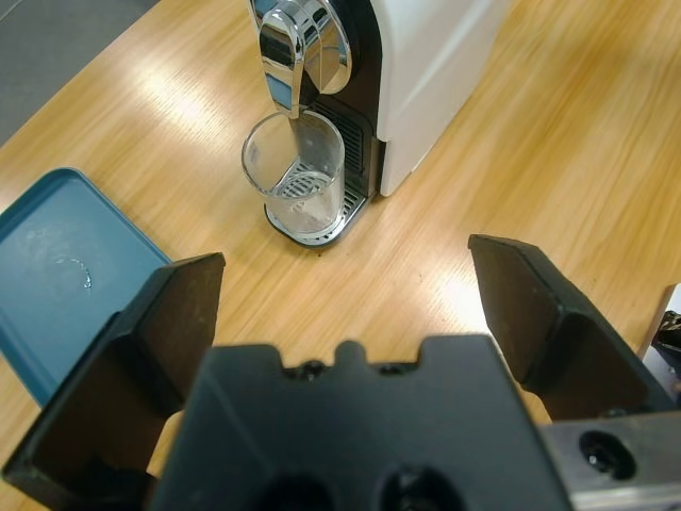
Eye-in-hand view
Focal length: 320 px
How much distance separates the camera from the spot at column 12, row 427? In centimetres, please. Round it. 28 centimetres
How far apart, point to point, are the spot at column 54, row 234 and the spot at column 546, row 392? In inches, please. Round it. 17 inches
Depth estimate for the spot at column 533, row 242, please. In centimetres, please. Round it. 31 centimetres
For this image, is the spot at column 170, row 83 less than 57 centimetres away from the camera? yes
